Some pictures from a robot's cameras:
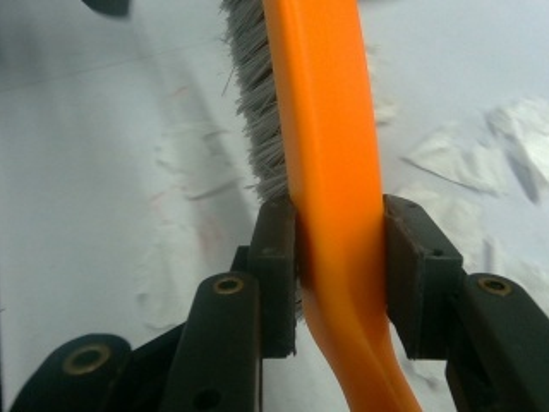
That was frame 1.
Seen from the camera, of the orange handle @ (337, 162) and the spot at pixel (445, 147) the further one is the spot at pixel (445, 147).
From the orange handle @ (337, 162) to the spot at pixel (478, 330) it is 5 cm.
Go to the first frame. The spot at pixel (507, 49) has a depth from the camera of 27 cm.
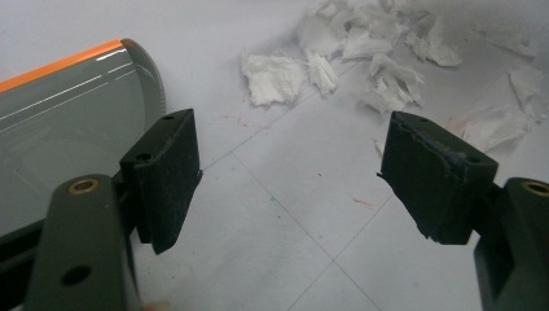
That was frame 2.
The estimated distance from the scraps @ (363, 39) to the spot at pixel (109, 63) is 21 cm.
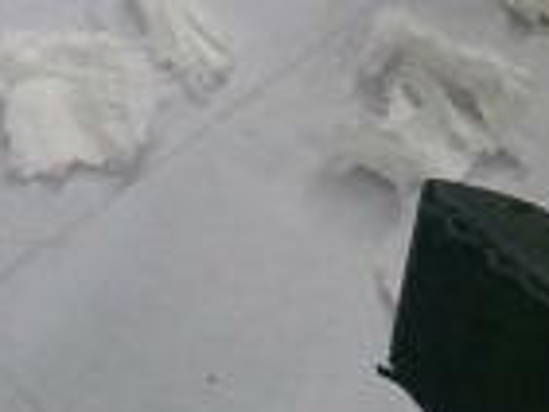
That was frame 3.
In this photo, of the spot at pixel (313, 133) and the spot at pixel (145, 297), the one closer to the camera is the spot at pixel (145, 297).
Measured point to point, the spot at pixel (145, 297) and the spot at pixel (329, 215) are 5 cm apart.
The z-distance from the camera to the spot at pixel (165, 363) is 19 cm.
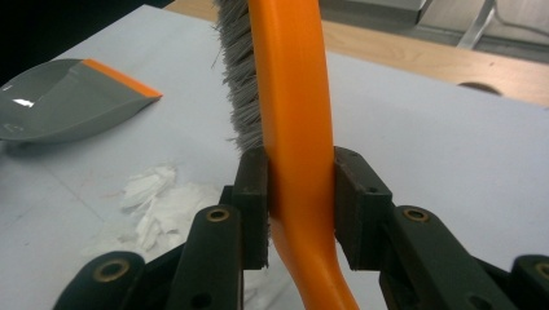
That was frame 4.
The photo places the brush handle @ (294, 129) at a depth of 9 cm.
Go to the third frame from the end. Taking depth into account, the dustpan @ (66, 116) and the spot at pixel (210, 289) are 15 cm apart.
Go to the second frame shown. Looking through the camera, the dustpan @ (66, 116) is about 19 cm away.
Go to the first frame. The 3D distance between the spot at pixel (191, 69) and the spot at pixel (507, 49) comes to 24 cm.
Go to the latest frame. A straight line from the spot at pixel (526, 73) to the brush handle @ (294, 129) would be 36 cm long.
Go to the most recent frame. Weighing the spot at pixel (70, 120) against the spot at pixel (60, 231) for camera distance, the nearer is the spot at pixel (60, 231).
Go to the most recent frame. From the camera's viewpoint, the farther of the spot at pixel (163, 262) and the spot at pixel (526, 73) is the spot at pixel (526, 73).
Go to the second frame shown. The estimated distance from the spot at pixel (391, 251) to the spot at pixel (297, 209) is 6 cm.
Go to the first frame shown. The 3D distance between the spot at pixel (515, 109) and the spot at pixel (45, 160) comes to 31 cm.
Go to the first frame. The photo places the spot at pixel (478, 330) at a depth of 6 cm.
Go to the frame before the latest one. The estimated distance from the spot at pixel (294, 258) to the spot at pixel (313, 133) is 4 cm.
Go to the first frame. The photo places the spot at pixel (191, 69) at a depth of 27 cm.
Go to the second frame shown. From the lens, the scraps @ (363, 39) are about 26 cm away.
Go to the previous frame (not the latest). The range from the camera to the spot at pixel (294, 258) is 21 cm.
